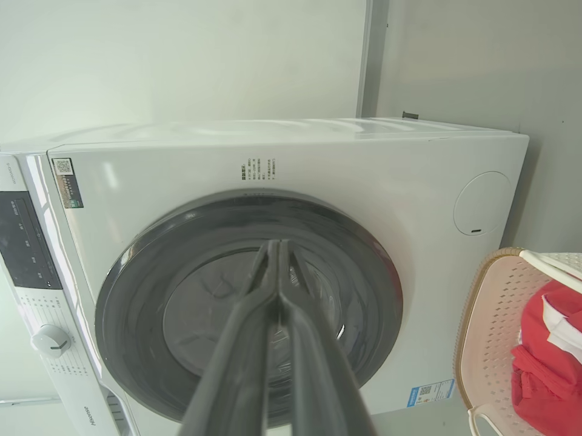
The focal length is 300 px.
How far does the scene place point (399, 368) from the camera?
22.77 inches

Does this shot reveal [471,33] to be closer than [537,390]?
No

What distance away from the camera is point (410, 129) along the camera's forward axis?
0.503 meters

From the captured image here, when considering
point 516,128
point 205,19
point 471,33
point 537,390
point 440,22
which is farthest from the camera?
point 205,19

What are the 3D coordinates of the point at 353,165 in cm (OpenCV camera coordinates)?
(8.7, -7.2, 41.6)

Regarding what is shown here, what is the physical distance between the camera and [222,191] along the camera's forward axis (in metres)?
0.398

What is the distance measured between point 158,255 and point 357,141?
0.307 meters

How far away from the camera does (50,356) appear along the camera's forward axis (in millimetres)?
475

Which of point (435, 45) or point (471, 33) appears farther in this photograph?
point (435, 45)

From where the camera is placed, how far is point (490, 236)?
493 mm

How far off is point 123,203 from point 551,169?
2.010 feet

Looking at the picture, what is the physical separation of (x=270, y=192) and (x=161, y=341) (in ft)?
0.970

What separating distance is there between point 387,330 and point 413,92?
63.6 centimetres

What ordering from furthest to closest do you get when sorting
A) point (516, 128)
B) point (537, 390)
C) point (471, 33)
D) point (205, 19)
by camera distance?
point (205, 19)
point (471, 33)
point (516, 128)
point (537, 390)

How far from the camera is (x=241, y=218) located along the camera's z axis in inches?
15.60

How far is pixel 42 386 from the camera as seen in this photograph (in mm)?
1120

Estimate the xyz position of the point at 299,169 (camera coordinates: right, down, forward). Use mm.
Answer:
(12, -65, 406)

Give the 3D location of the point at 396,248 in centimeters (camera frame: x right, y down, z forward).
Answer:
(16.9, 4.9, 47.2)

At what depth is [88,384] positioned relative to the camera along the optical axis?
20.83 inches

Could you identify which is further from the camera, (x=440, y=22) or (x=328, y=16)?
(x=328, y=16)

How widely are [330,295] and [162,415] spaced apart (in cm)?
36.1

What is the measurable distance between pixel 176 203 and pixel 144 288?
0.435ft

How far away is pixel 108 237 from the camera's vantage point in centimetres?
39.7
